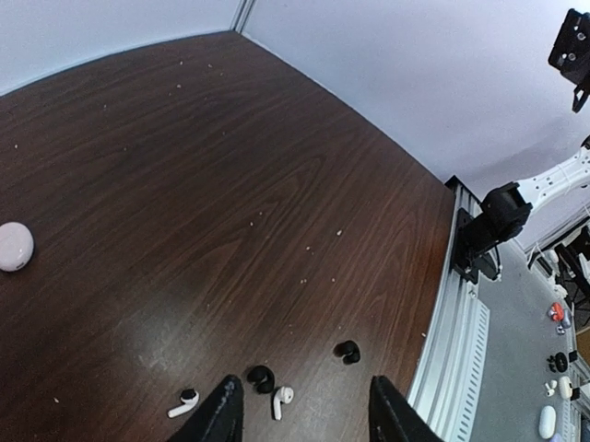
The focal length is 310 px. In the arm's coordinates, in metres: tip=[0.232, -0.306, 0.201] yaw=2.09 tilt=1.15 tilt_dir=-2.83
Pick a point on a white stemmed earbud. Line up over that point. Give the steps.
White stemmed earbud: at (189, 396)
Going straight down, the gripper lands at: (215, 418)
Offset right in the image: about -0.026 m
Offset up in the image: about 0.015 m
Image right, in the arm's axes = (cos(yaw), sin(yaw)) = (cos(2.09), sin(2.09)) = (-0.496, 0.868)
Image up, in the arm's axes = (-sin(yaw), cos(yaw)) = (-0.868, -0.496)
Move = offset right * image right + offset up * image up = -0.026 * (-0.496, 0.868) + 0.015 * (-0.868, -0.496) = (0.000, -0.030) m
New position = tip + move = (0.232, -0.306) + (0.000, -0.030) = (0.232, -0.336) m
Length of the move = sqrt(0.000^2 + (-0.030)^2) = 0.030 m
Lined up before the move (within 0.02 m)? 0.030 >= 0.02, so no
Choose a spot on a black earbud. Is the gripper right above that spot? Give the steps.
Black earbud: at (261, 377)
Going straight down, the gripper lands at: (215, 418)
Offset right in the image: about 0.037 m
Offset up in the image: about 0.043 m
Image right, in the arm's axes = (cos(yaw), sin(yaw)) = (cos(2.09), sin(2.09)) = (-0.496, 0.868)
Image up, in the arm's axes = (-sin(yaw), cos(yaw)) = (-0.868, -0.496)
Move = offset right * image right + offset up * image up = 0.037 * (-0.496, 0.868) + 0.043 * (-0.868, -0.496) = (-0.056, 0.011) m
New position = tip + move = (0.232, -0.306) + (-0.056, 0.011) = (0.176, -0.295) m
Length of the move = sqrt((-0.056)^2 + 0.011^2) = 0.057 m
Lined up (within 0.02 m)? 0.057 >= 0.02, so no
